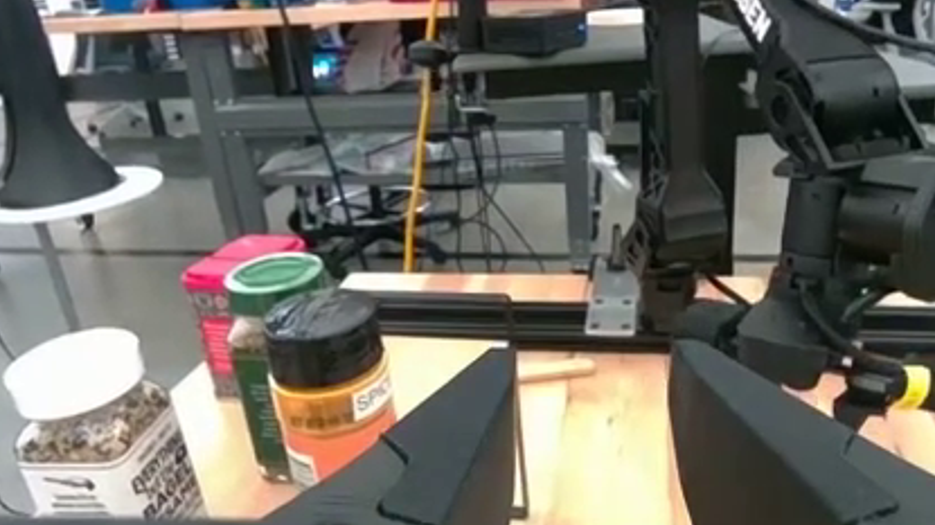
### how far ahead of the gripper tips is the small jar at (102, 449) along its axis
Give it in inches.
5.0 inches

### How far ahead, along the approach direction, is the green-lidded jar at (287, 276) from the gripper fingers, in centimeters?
21.9 centimeters

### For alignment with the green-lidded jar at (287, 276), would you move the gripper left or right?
left

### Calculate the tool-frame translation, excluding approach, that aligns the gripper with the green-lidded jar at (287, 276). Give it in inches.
5.0 inches to the left, 2.8 inches down

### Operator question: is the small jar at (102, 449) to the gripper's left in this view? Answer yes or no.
yes

